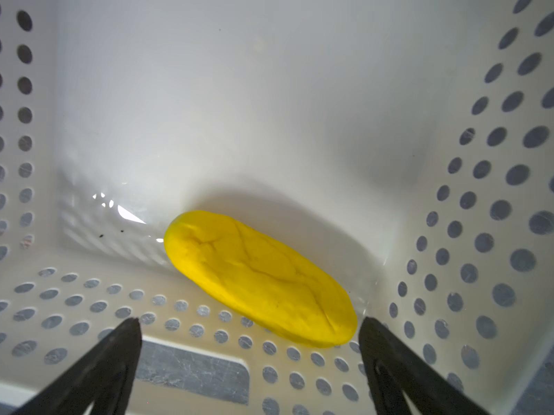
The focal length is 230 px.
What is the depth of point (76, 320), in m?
0.124
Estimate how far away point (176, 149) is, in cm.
14.8
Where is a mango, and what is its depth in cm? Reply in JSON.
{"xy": [258, 279], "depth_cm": 13.1}
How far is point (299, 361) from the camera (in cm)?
13.3
